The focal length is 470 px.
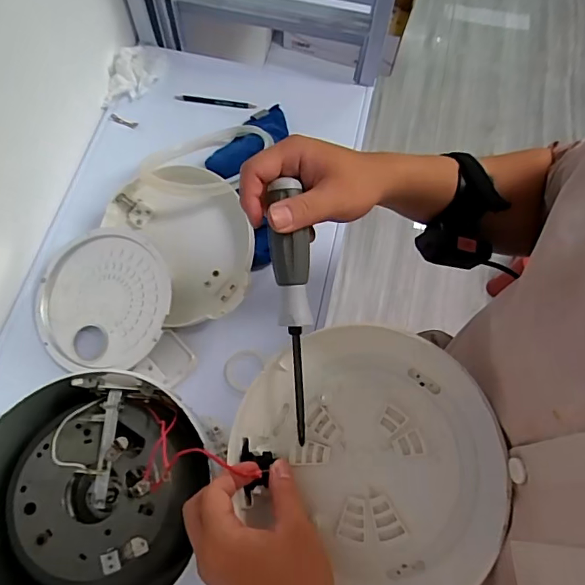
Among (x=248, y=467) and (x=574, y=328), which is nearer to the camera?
(x=574, y=328)

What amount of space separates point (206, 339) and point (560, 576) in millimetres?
455

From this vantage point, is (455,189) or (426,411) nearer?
(426,411)

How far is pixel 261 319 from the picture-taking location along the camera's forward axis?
24.86 inches

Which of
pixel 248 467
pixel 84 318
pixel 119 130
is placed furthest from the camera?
pixel 119 130

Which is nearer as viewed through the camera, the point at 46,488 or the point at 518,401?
the point at 518,401

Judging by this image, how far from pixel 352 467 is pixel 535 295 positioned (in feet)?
0.61

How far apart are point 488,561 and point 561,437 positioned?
0.10 m

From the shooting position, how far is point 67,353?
59.5cm

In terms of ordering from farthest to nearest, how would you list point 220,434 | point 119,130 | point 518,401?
point 119,130 > point 220,434 > point 518,401

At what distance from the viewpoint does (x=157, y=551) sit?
0.40 meters

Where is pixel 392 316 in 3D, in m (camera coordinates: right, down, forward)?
(0.375, 0.090, 1.759)

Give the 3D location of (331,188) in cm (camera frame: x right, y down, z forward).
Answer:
(2.9, -7.8, 35.4)

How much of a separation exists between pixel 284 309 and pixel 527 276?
172 mm

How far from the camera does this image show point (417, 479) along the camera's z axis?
0.34m

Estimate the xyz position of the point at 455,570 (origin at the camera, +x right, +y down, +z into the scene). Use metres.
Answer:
(0.107, 0.182, 0.308)

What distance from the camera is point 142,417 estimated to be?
1.440ft

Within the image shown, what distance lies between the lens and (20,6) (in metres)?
0.67

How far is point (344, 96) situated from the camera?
31.13 inches

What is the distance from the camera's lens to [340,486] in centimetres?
36.2

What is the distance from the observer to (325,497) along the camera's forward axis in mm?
364

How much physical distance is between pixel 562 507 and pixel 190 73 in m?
0.79

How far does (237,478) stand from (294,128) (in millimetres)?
649
